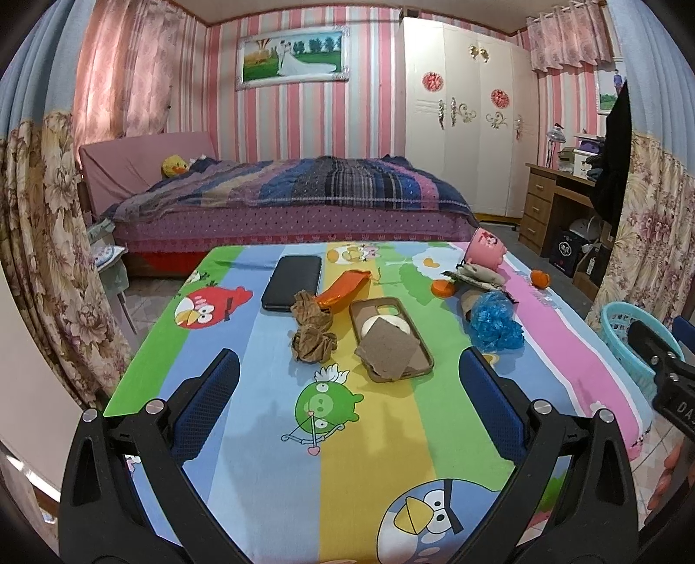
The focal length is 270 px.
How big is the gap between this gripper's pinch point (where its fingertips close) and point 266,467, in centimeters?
15.5

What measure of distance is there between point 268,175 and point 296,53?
2093 millimetres

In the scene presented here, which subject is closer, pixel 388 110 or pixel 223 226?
pixel 223 226

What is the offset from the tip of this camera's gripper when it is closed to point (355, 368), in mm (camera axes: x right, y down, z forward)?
(9, 68, 155)

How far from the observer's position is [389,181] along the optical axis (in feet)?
3.940

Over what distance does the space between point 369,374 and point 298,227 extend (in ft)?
3.371

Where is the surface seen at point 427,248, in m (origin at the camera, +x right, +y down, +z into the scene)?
(0.173, -0.061, 0.564)

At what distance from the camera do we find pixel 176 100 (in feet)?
6.305

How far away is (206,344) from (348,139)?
9.793ft

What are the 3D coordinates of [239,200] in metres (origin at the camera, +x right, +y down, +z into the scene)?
(-0.511, -0.360, 1.166)

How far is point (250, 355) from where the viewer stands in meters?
0.300

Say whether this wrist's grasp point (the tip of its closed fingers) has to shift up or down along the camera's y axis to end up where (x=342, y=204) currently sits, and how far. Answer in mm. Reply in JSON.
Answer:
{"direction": "up", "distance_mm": 354}

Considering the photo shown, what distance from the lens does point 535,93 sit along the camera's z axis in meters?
1.883

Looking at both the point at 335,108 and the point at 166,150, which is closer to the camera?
the point at 166,150

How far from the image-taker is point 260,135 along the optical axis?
272.6 centimetres

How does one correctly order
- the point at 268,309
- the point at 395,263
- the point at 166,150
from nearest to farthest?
the point at 268,309
the point at 395,263
the point at 166,150

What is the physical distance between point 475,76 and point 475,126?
1.843ft

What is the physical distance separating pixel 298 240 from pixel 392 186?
19.84 inches

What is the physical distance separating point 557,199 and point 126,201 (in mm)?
3088

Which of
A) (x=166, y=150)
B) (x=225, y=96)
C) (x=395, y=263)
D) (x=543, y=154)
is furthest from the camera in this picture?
(x=225, y=96)

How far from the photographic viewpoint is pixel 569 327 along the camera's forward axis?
321mm

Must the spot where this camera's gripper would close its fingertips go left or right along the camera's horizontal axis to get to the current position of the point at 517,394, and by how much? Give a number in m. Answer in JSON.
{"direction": "right", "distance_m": 0.056}

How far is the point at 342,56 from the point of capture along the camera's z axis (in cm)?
228.0

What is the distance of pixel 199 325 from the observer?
0.343m

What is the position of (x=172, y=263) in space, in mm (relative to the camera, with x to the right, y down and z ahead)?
(-1009, -73, 1311)

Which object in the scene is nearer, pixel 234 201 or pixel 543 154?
pixel 234 201

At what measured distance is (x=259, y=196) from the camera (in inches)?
46.43
